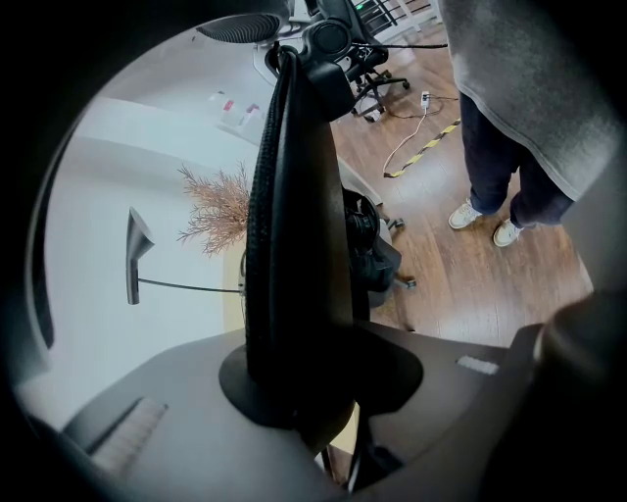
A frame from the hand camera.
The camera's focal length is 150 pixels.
what is distance of pixel (217, 286) to the camera
Answer: About 90.2cm
Which is farther from the spot the photo was taken from, pixel (186, 258) or pixel (255, 128)?
Answer: Pixel (255, 128)
Find the depth of pixel (239, 152).
Answer: About 108.8cm
Between pixel (216, 283) and pixel (341, 162), which is further from where the shot was taken?
Answer: Pixel (216, 283)
I'm wondering how far pixel (239, 152) is from pixel (255, 128).
Answer: About 41.6cm
Estimate the true distance between pixel (341, 162) and pixel (186, 258).
Answer: About 110.9cm
Camera distance of pixel (442, 156)?
Answer: About 66.9cm
I'm wondering how far pixel (217, 286) is from pixel (442, 156).
Answer: About 171.9cm
